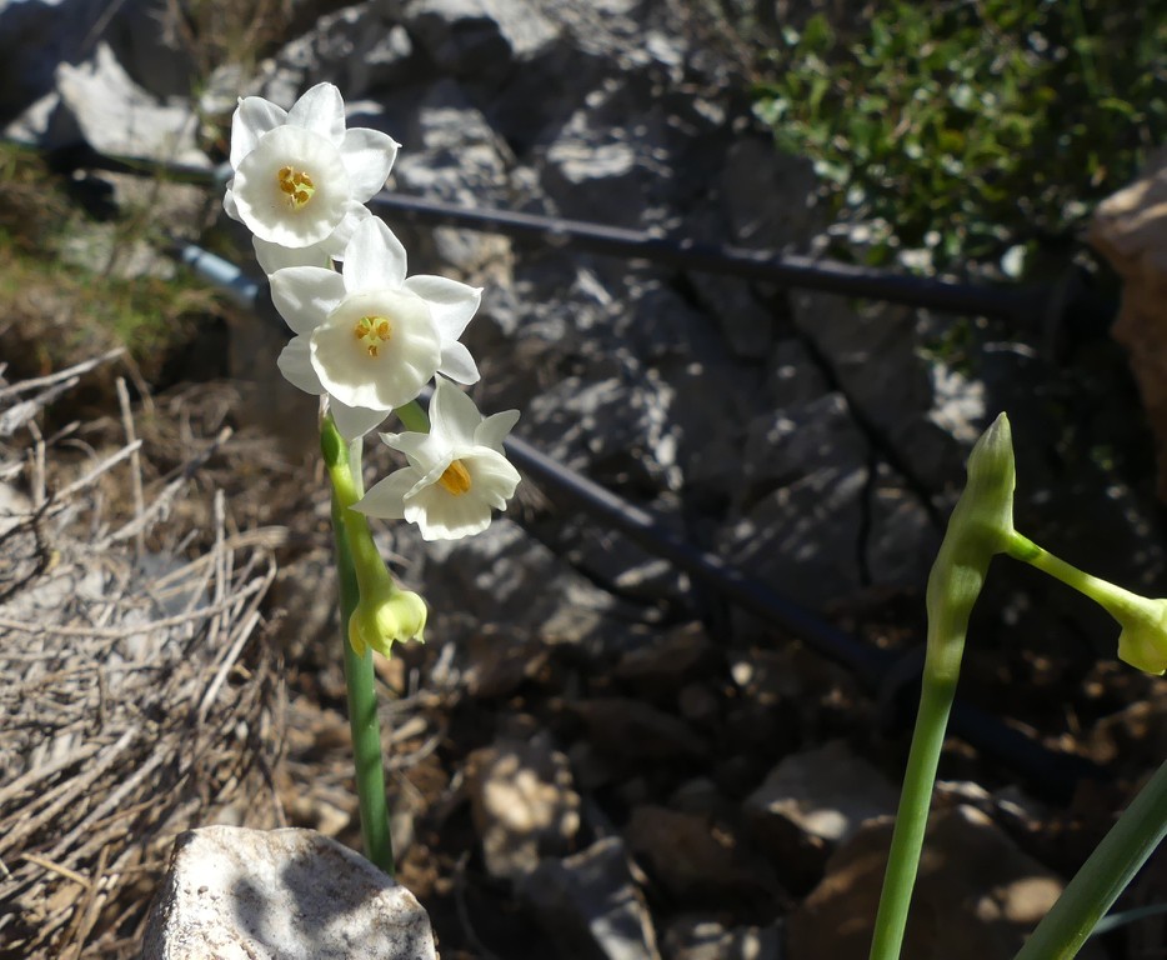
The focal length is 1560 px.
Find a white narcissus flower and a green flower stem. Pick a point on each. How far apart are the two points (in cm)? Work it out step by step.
White narcissus flower: at (371, 328), depth: about 27.9 cm
Green flower stem: at (357, 664), depth: about 30.8 cm
Offset across the image: about 6.4 cm
Depth offset = 30.8 - 27.9 = 2.9 cm
Total distance = sqrt(offset across the image^2 + depth offset^2) = sqrt(6.4^2 + 2.9^2) = 7.0 cm
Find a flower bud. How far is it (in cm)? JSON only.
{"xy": [386, 619], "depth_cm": 28.8}
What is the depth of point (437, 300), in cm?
28.8
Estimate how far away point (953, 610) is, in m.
0.269
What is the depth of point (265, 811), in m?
0.415
